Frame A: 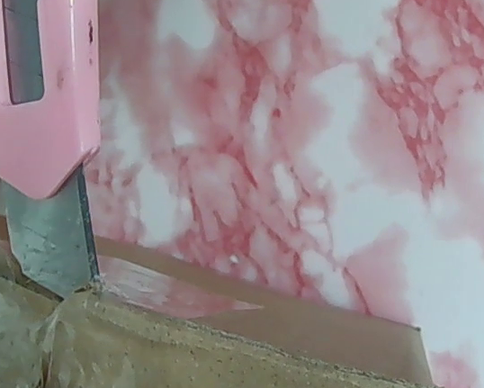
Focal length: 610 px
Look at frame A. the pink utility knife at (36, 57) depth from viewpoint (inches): 3.8
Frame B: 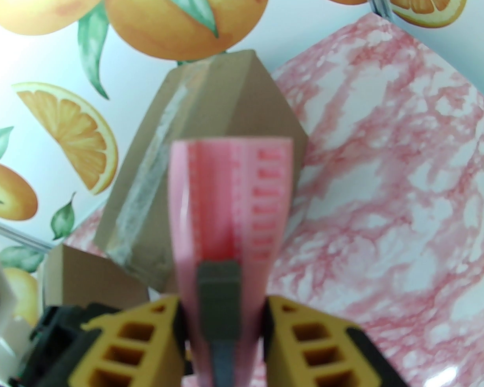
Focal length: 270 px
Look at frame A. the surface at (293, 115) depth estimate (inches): 10.7
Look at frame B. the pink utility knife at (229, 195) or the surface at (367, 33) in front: pink utility knife at (229, 195)
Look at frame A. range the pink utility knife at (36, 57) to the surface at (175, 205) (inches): 7.2
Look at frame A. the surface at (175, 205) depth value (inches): 10.9
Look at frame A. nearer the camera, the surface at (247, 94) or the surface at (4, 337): surface at (4, 337)
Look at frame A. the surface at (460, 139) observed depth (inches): 10.0
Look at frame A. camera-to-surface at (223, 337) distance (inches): 3.5
